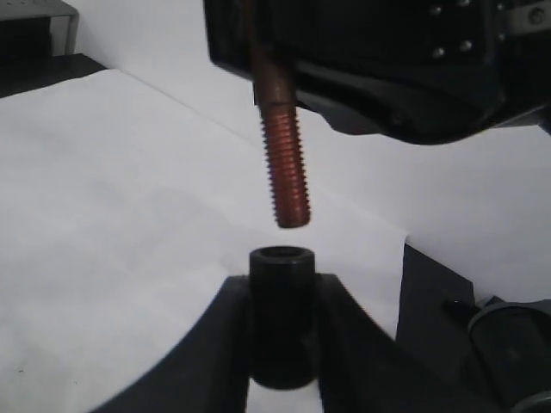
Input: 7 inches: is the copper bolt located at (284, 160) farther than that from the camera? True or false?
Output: False
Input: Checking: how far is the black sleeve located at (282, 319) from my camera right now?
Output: 4 inches
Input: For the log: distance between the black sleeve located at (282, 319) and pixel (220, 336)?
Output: 1 inch
